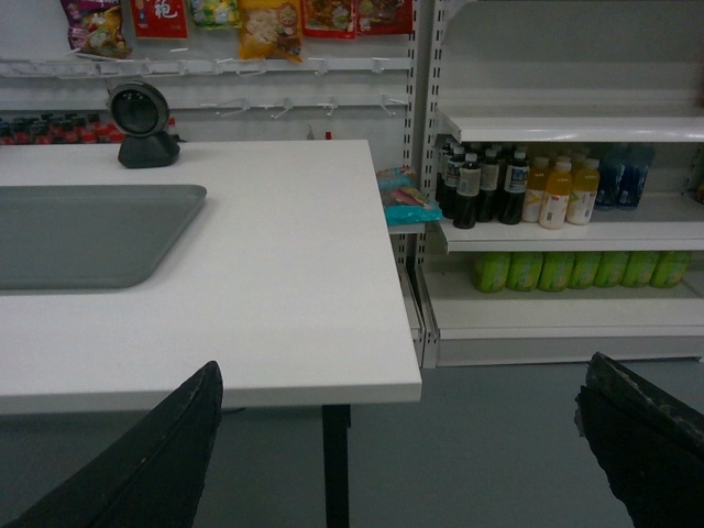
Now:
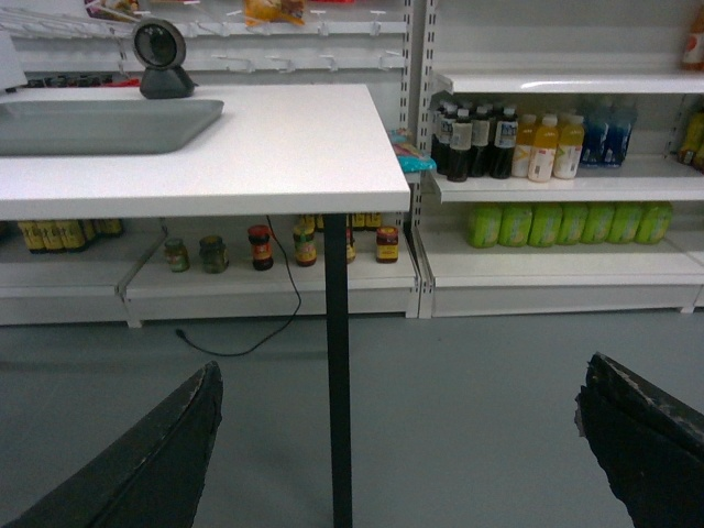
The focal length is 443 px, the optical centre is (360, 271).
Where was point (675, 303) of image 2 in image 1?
[693, 352]
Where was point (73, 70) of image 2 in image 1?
[57, 109]
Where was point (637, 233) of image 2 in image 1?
[653, 277]
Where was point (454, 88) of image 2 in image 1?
[462, 137]
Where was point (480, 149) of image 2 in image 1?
[488, 193]
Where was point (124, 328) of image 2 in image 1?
hidden
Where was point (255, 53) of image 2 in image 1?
[250, 90]
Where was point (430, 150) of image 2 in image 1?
[435, 188]
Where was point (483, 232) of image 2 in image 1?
[491, 277]
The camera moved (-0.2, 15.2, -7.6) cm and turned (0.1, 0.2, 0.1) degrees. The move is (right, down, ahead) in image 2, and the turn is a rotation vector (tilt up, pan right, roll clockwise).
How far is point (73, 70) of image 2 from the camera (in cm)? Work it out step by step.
Match in image 1: (57, 109)
Lens distortion: small
Corrected for the turn = (57, 109) rotated by (-0.1, -0.2, -0.1) degrees = (55, 110)
Disparity in y = 110 - 70 = 40 px
Pixels from centre = 110 - 271 = -161 px
Depth = (focal length · move down - pixels from centre · move ahead) / disparity = (443 · 15.2 - (-161) · (-7.6)) / 40 = (6733.6 - 1223.6) / 40 = 5510 / 40 = 137.8 cm
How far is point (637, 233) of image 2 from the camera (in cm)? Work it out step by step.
Match in image 1: (653, 277)
Lens distortion: small
Corrected for the turn = (653, 277) rotated by (-0.1, -0.2, -0.1) degrees = (651, 277)
Disparity in y = 277 - 233 = 44 px
Pixels from centre = 277 - 271 = 6 px
Depth = (focal length · move down - pixels from centre · move ahead) / disparity = (443 · 15.2 - 6 · (-7.6)) / 44 = (6733.6 - (-45.6)) / 44 = 6779.2 / 44 = 154.1 cm
